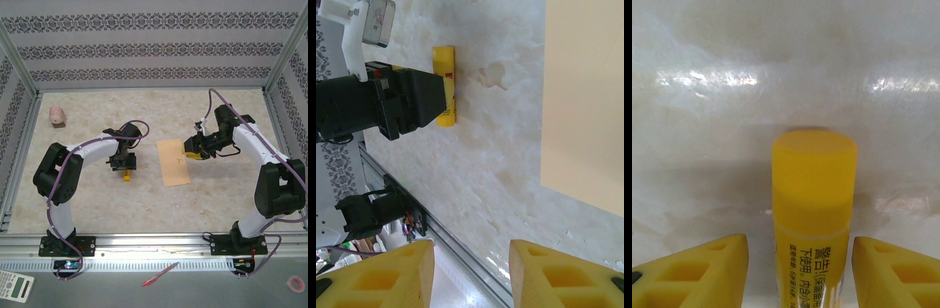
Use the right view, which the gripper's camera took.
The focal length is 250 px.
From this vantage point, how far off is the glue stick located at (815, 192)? 2.7 inches.
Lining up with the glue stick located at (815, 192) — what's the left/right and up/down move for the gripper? 0.1 inches to the right, 1.3 inches up.
